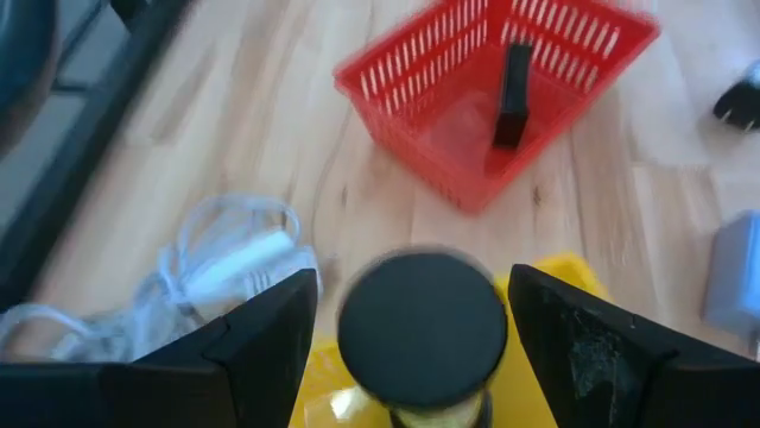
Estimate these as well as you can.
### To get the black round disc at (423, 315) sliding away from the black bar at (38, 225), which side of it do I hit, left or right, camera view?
left

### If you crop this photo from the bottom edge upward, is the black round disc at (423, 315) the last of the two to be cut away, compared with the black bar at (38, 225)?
no

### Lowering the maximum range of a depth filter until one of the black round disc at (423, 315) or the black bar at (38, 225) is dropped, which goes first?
the black bar

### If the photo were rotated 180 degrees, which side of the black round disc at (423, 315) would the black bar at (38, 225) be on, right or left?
right

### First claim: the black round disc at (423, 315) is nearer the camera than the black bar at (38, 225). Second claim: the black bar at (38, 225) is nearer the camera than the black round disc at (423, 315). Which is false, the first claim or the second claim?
the second claim

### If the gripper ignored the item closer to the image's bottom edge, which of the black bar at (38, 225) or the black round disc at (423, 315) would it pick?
the black bar

